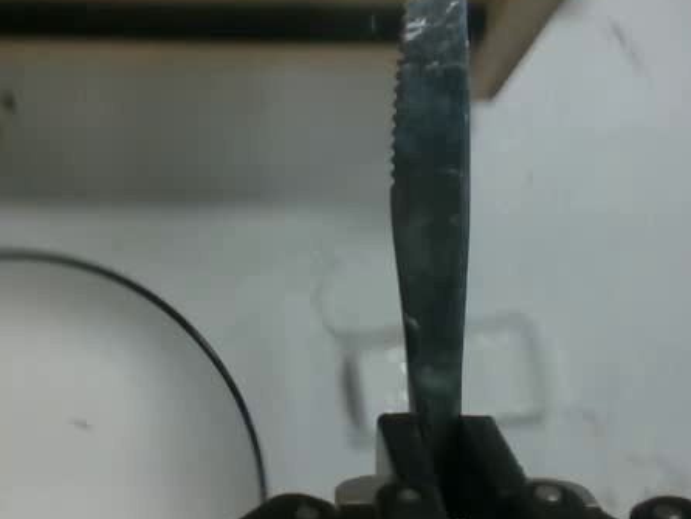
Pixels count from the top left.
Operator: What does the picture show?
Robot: A black gripper holds a knife with a serrated edge above a whitish surface, with a dark curved line on the left.
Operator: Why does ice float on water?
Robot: Ice floats because it is less dense than liquid water.
Operator: dist the metal knife at (x=434, y=222) to the point at (x=61, y=498)? (Unit: centimeters) Roughly is fine. Digits only.
Robot: 22
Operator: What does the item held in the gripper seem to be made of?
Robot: metal
Operator: How much distance separates the camera from the point at (x=674, y=78)? (Unit: centimeters) Roughly is fine. Digits only.
Robot: 38
Operator: Depth of the metal knife at (x=434, y=222) from the viewer? (Unit: centimeters) Roughly is fine. Digits only.
Robot: 18
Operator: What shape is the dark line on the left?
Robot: a curved arc
Operator: In three-dimensional space, how far apart are the point at (x=625, y=3) and the point at (x=364, y=460)? (Unit: centimeters) Roughly is fine. Digits only.
Robot: 20
